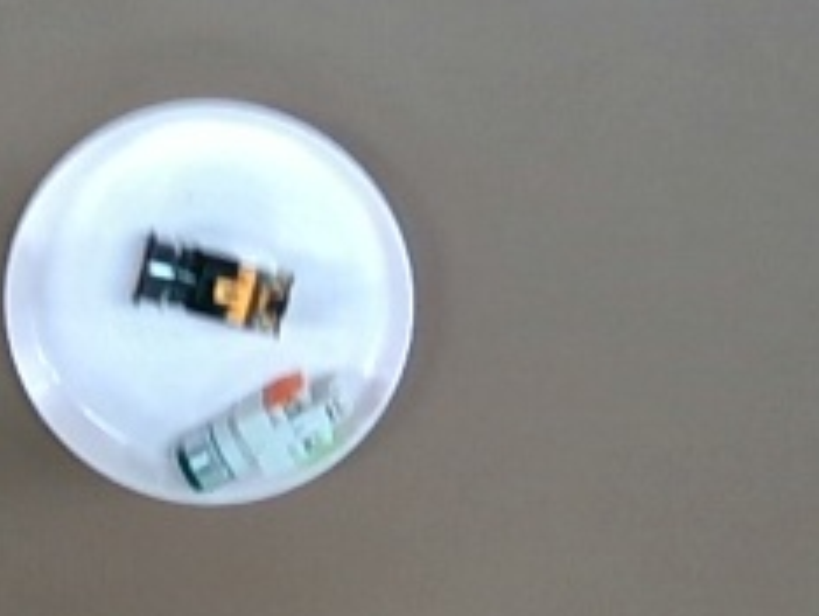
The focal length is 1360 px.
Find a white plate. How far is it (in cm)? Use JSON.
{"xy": [232, 180], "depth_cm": 61.5}
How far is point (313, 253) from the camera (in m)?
0.622
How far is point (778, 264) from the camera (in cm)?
62.0
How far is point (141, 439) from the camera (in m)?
0.640
